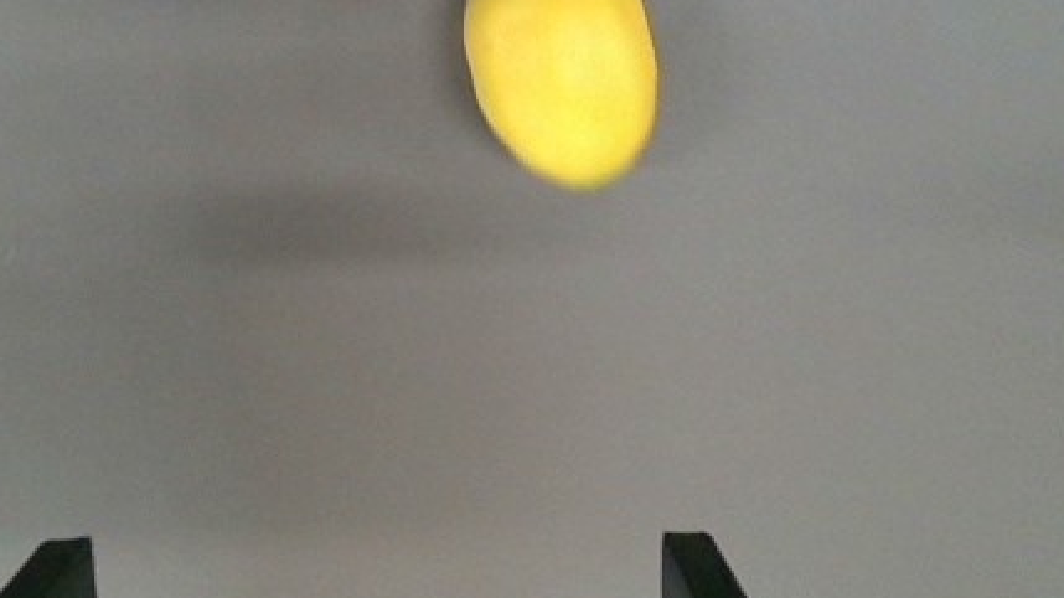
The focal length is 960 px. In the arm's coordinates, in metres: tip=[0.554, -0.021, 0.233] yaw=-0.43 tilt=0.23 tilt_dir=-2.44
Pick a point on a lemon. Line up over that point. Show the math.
Lemon: at (561, 63)
Spot straight below the gripper: (467, 164)
Offset right in the picture ≈ 0.035 m
Offset up in the picture ≈ 0.048 m
Picture right, in the arm's axes = (cos(yaw), sin(yaw)) = (cos(-0.43), sin(-0.43)) = (0.909, -0.417)
Picture up, in the arm's axes = (-sin(yaw), cos(yaw)) = (0.417, 0.909)
Move = offset right * picture right + offset up * picture up = 0.035 * (0.909, -0.417) + 0.048 * (0.417, 0.909) = (0.052, 0.029) m
Goal = tip + move = (0.554, -0.021) + (0.052, 0.029) = (0.606, 0.008) m
Distance to move = sqrt(0.052^2 + 0.029^2) = 0.060 m
Lined up already (within 0.02 m)? 0.060 >= 0.02, so no
